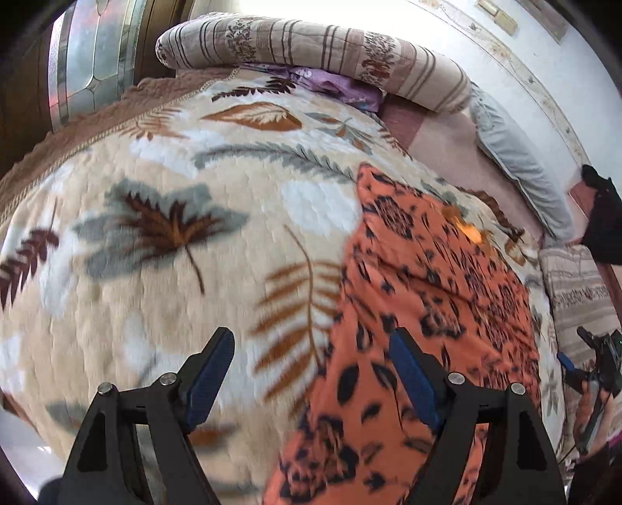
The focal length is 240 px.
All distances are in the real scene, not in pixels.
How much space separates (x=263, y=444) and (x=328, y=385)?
61 mm

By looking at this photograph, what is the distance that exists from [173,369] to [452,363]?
25.2 centimetres

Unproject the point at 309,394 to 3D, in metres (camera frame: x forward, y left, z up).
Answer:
(0.149, 0.001, -0.088)

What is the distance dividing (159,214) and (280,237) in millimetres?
115

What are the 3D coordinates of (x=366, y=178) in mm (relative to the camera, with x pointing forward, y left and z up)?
(321, -81, 127)

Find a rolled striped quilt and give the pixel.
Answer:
(311, 42)

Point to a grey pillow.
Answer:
(517,155)

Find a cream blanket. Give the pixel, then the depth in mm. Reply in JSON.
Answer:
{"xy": [155, 194], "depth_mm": 188}

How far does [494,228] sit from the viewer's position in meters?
0.506

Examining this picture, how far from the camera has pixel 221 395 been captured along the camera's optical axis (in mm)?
128

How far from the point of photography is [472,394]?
2.32 inches

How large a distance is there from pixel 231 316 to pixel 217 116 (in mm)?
332

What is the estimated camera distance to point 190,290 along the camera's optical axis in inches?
6.22

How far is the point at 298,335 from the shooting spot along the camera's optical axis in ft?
0.565

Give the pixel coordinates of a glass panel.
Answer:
(88, 58)

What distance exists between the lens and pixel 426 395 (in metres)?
0.069

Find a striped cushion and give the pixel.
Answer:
(579, 295)

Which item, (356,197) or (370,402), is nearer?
(370,402)

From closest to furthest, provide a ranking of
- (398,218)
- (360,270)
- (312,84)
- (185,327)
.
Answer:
(185,327), (360,270), (398,218), (312,84)

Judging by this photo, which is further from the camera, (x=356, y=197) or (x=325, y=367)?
(x=356, y=197)

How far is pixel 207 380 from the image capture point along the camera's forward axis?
77 mm

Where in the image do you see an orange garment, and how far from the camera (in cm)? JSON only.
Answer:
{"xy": [427, 272], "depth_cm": 25.7}

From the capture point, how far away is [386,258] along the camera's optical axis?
237 mm
